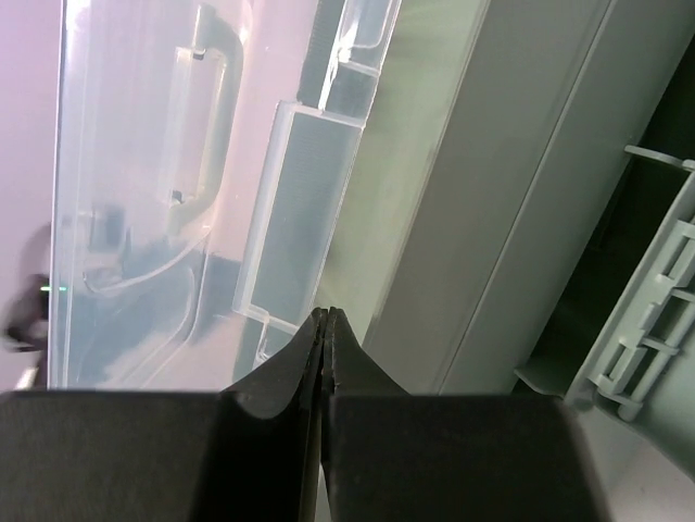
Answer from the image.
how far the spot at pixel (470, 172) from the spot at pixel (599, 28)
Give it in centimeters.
6.2 centimeters or so.
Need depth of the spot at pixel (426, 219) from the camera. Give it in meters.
About 0.148 meters.
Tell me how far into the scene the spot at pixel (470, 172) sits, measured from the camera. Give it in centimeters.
Depth: 14.6 centimeters.
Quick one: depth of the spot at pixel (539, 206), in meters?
Approximately 0.162 meters.
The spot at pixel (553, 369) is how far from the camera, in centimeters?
Around 19.4 centimeters.
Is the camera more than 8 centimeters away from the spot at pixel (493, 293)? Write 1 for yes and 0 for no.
1
